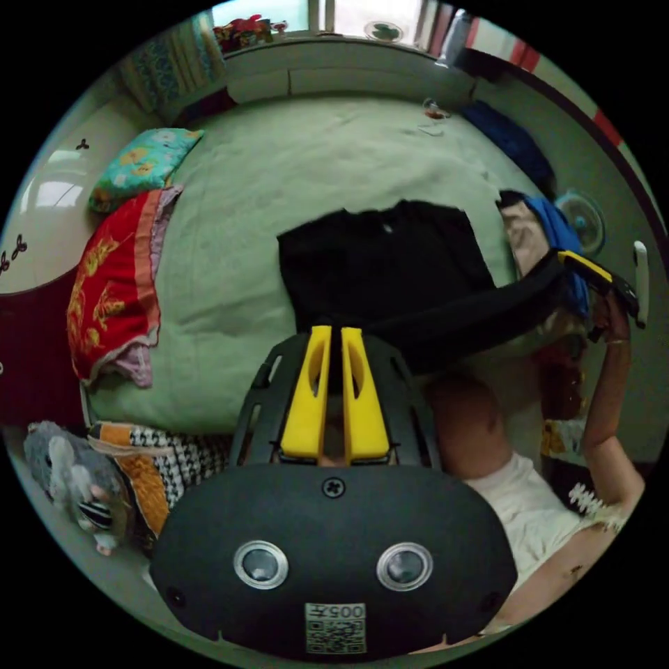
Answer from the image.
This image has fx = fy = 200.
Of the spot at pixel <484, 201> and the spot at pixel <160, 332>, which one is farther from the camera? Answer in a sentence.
The spot at pixel <484, 201> is farther.
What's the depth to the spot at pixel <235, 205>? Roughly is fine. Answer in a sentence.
I'd say 48 centimetres.
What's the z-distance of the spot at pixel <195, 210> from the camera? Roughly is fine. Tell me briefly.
About 48 centimetres from the camera.
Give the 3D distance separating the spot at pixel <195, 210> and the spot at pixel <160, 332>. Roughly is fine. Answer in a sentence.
I get 43 centimetres.
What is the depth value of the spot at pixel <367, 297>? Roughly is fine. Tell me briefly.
Close to 43 centimetres.
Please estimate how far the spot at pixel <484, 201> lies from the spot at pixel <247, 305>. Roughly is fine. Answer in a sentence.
I'd say 90 centimetres.
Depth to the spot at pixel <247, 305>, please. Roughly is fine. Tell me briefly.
About 43 centimetres from the camera.
